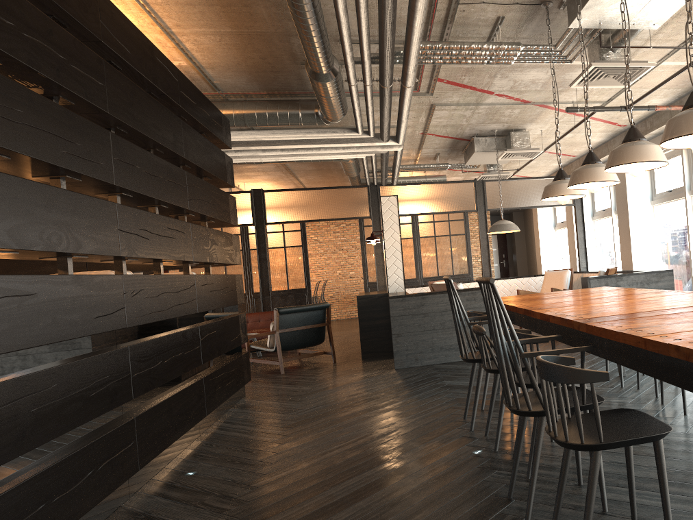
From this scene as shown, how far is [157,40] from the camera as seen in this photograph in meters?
5.26

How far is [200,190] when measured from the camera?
16.8 ft

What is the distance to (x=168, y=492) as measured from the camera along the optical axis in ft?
11.5

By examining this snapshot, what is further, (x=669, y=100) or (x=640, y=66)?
(x=669, y=100)

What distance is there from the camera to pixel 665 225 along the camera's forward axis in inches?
322

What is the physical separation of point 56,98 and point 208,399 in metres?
2.41

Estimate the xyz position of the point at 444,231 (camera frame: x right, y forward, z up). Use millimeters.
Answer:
(1959, 11769, 584)

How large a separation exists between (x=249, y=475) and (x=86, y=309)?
1.25m

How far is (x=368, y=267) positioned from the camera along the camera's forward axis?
466 inches

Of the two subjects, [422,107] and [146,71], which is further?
[422,107]

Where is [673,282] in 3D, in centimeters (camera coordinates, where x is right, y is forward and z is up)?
(400, 635, -28)

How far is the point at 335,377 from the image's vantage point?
6.58m

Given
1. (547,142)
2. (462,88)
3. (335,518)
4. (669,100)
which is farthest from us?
(547,142)

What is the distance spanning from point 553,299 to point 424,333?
106 inches

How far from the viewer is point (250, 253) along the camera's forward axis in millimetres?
11970

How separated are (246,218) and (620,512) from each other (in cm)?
937

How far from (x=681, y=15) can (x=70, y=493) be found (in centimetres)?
520

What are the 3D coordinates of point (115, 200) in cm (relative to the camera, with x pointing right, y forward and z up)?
(-129, 393, 35)

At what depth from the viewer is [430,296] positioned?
21.4 ft

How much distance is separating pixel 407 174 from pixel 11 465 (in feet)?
32.9

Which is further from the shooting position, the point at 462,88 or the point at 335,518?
the point at 462,88

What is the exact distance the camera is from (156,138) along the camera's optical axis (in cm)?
428

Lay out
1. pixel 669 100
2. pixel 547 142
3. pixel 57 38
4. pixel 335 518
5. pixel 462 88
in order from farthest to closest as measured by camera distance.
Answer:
pixel 547 142, pixel 669 100, pixel 462 88, pixel 57 38, pixel 335 518
